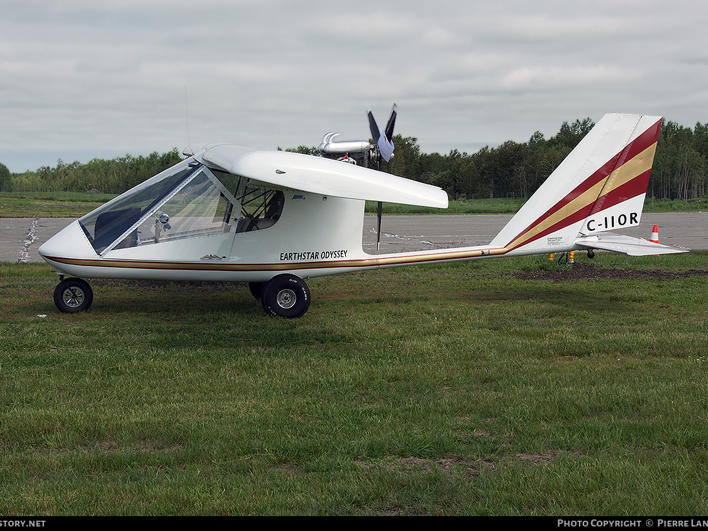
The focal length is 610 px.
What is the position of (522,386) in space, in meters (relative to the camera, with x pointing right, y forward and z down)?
(1.59, 5.80, 1.15)

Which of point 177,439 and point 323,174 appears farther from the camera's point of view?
point 323,174

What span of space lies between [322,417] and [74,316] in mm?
5702

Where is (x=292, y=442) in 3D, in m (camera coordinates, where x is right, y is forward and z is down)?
(-0.45, 4.50, 1.30)

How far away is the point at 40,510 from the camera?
11.6 feet

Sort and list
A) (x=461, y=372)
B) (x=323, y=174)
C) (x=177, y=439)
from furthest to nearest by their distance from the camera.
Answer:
(x=323, y=174), (x=461, y=372), (x=177, y=439)

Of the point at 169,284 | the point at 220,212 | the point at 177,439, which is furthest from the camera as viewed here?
the point at 169,284

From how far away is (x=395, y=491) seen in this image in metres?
3.80

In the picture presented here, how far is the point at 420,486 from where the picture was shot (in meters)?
3.86

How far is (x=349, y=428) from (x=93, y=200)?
68.2m

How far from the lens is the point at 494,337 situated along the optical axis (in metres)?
7.80

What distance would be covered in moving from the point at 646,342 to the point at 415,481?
466 centimetres

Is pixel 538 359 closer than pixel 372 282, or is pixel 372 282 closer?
pixel 538 359

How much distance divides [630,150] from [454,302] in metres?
3.81

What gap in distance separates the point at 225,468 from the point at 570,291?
8781mm

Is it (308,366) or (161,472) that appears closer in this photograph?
(161,472)

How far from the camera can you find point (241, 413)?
5151mm

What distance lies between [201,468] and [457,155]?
61.1 meters

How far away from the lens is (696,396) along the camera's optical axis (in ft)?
17.7

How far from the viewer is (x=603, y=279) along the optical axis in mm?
12445

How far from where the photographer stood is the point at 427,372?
6.30m

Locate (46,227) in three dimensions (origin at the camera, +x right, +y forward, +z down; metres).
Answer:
(-13.53, 26.96, -1.67)

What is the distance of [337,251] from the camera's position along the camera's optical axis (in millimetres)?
9648
